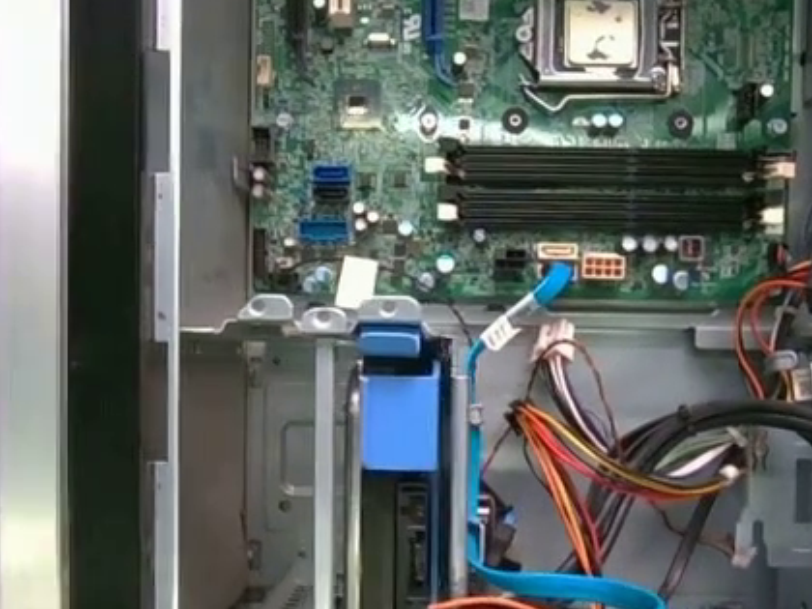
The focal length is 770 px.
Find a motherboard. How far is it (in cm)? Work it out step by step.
Position in the image: (507, 89)
Endpoints: (254, 106), (791, 106)
Apparent size = 791 - 254 = 537 px
Physical size ≈ 24.6 cm
Depth = focal length · physical size / apparent size = 770 · 24.6 / 537 = 35.3 cm
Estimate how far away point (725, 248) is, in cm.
34.9
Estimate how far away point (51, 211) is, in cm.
37.3
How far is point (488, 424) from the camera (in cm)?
36.2
